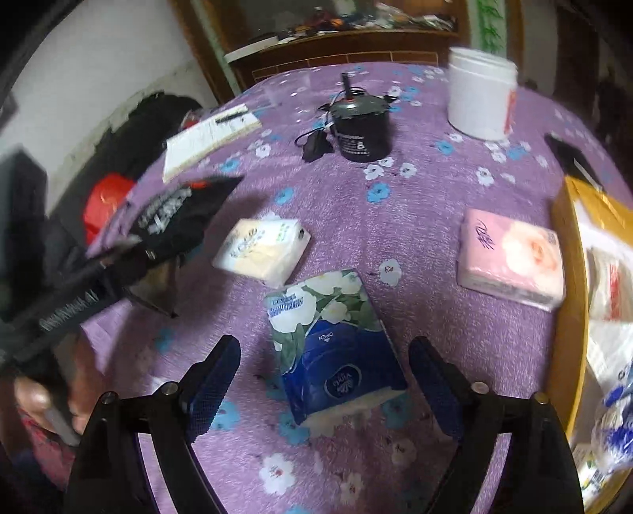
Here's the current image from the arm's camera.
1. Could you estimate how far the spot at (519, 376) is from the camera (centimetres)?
9.8
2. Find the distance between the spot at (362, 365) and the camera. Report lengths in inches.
4.1
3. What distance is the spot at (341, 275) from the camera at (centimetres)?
13.2
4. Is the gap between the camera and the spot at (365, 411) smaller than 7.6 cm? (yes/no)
no
